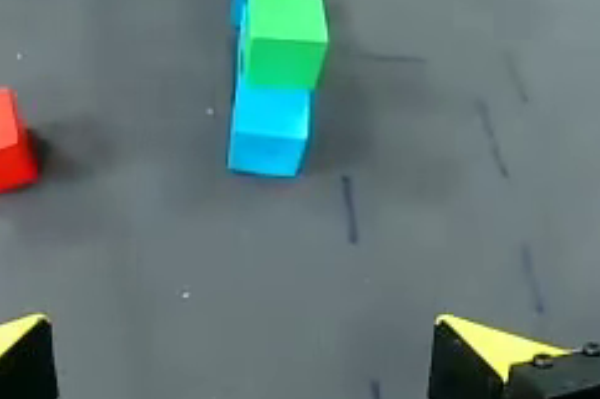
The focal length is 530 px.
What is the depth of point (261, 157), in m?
0.216
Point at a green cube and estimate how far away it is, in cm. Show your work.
Position in the image: (281, 35)
Edge pixels: (241, 38), (326, 38)
Span in the image = 326 - 241 = 85 px
Real span ~ 3.1 cm
Depth = focal length * real span / span in the image = 530 * 3.1 / 85 = 19.3 cm
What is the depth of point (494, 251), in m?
0.216
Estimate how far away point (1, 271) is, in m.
0.188
